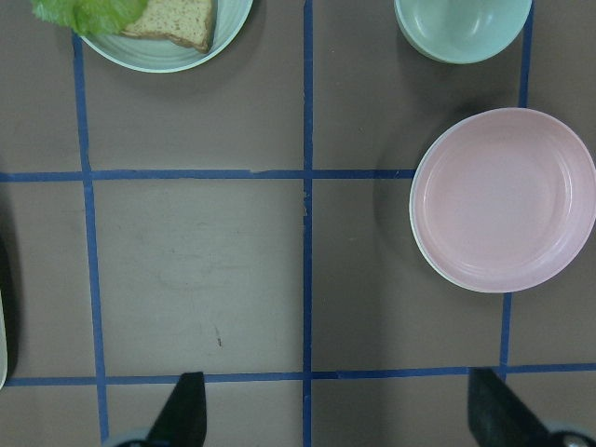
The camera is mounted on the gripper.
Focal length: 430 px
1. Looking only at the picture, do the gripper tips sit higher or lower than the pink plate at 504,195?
lower
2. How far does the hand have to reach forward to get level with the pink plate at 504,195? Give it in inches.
13.5
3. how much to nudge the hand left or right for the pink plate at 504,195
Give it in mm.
218 right
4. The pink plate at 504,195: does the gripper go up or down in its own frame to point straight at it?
up
